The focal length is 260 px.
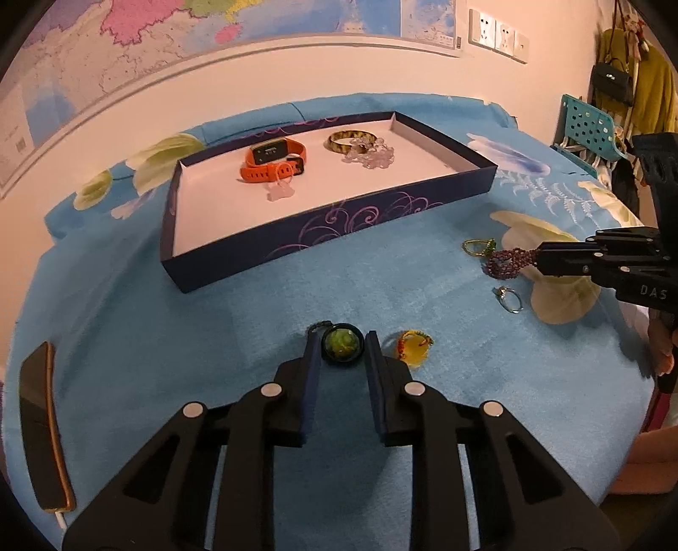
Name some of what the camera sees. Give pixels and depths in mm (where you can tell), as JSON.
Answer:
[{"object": "phone", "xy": [40, 428]}, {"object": "green bangle", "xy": [345, 134]}, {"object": "clear bead bracelet", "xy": [373, 156]}, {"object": "orange watch", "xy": [271, 162]}, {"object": "teal chair", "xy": [587, 126]}, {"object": "green-and-black pendant", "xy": [342, 348], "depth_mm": 124}]

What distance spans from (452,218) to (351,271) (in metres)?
0.104

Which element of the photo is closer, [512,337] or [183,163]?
[512,337]

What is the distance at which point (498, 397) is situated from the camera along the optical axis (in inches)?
4.18

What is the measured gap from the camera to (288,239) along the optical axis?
0.543 ft

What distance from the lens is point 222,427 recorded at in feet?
0.211

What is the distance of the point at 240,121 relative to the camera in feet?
0.995

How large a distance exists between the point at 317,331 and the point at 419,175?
0.194 m

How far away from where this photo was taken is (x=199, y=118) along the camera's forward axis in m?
0.284

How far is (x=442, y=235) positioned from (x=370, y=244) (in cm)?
5.8

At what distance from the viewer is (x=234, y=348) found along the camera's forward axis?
0.130 metres

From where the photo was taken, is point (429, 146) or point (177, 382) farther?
point (429, 146)

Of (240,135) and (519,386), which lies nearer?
(519,386)

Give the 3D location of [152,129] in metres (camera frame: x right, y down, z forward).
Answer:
(-0.268, -0.206, 0.256)

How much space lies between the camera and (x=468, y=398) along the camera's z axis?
10.8cm

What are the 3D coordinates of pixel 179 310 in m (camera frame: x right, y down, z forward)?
(-0.105, 0.024, 0.145)

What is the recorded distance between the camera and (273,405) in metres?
0.073

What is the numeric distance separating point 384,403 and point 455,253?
133mm
